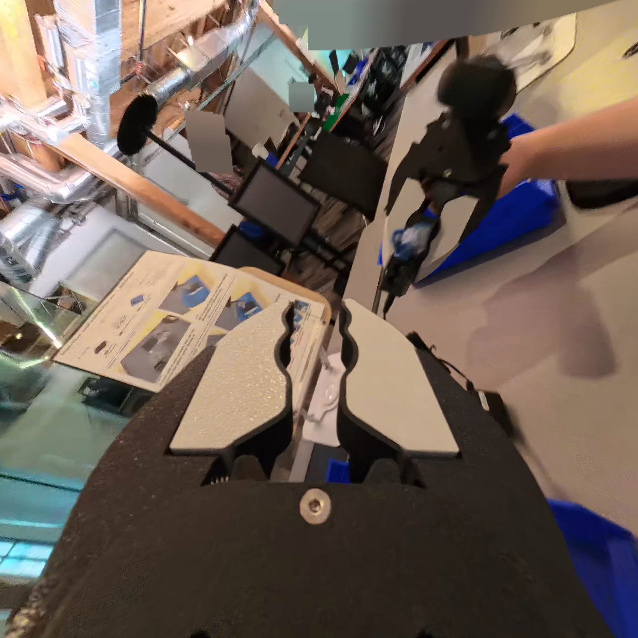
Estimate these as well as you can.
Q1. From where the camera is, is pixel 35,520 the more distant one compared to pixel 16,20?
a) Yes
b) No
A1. a) Yes

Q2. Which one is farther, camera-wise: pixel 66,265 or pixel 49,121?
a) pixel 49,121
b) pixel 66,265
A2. b) pixel 66,265

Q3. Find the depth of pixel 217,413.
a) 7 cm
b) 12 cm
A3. a) 7 cm

